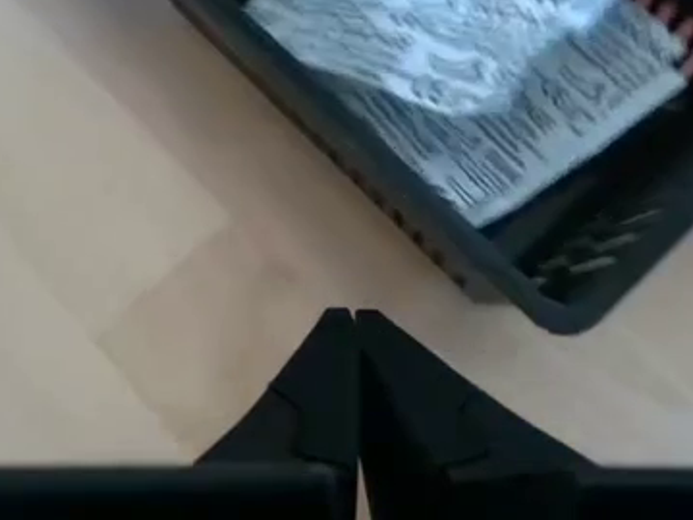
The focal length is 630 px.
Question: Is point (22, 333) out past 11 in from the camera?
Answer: no

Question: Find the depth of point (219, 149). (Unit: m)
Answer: 0.172 m

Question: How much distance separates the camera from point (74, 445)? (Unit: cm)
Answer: 14.5 cm

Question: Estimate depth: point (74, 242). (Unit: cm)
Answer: 16.1 cm

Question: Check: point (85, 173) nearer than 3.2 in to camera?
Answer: no

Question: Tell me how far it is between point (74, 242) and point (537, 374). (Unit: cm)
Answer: 12.2 cm

